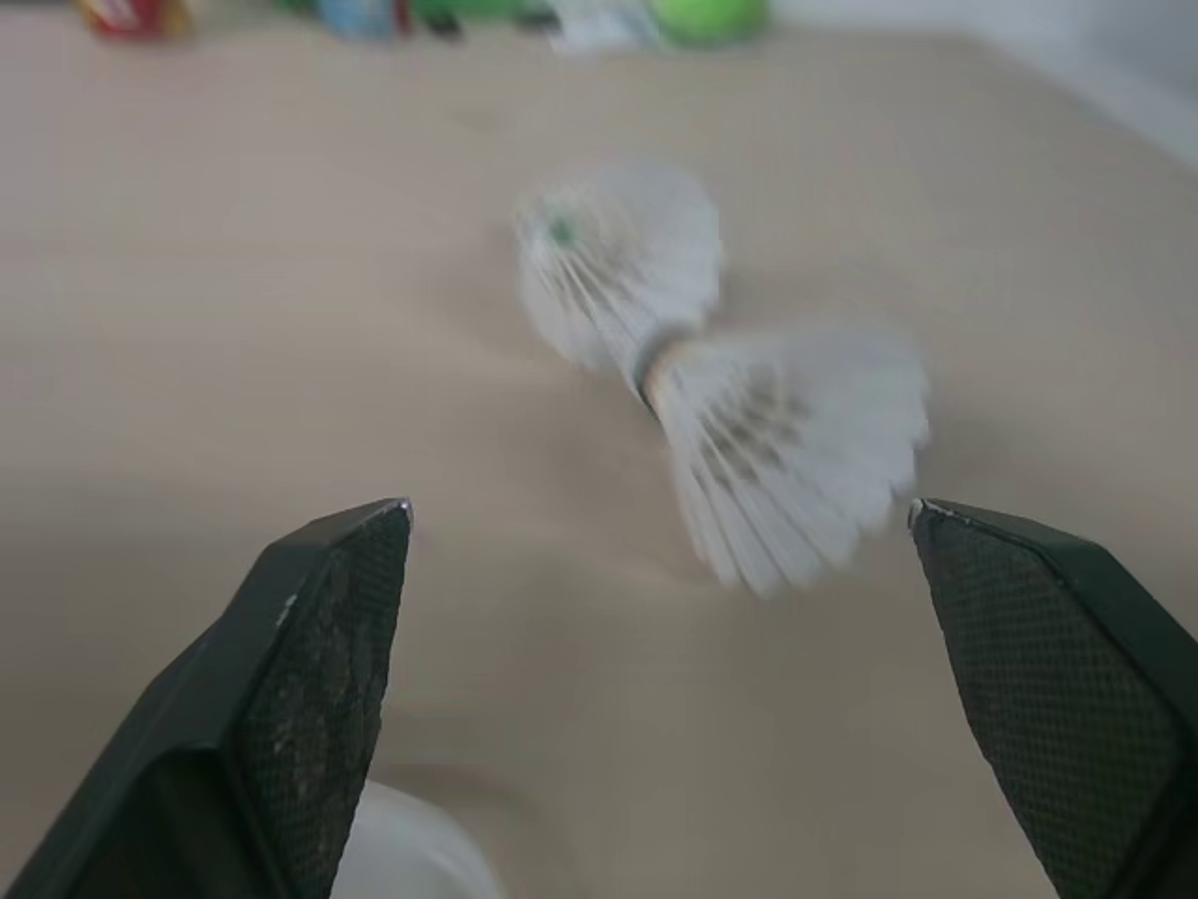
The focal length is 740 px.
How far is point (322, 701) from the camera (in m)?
0.07
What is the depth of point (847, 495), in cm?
14.9
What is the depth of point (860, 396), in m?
0.16
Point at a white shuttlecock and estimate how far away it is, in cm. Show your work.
Pixel: (622, 238)
Opposite edges: (523, 299), (716, 213)
Size in the image = sqrt((716 - 523)^2 + (299 - 213)^2) = 211 px
Real size ≈ 6.4 cm
Distance from the camera = focal length * real size / size in the image = 740 * 6.4 / 211 = 22.4 cm
